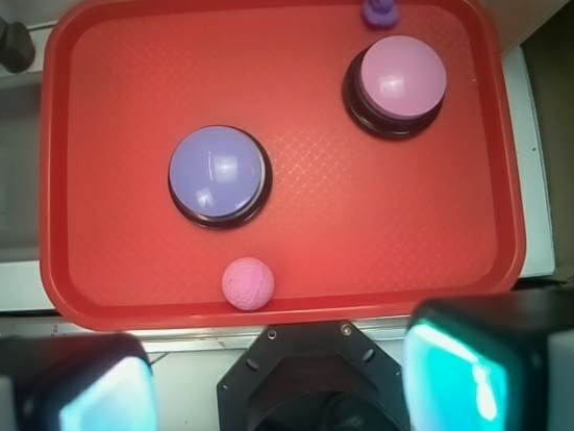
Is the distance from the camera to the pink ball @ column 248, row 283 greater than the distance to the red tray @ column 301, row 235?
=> no
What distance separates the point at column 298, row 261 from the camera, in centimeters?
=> about 28.8 centimeters
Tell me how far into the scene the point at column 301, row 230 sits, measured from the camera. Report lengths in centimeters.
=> about 29.1 centimeters
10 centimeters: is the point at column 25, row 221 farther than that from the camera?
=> yes
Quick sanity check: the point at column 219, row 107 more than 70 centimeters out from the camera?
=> no
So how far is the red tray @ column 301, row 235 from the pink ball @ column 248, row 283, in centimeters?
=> about 6.6 centimeters
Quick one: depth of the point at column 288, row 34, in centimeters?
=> about 31.2 centimeters
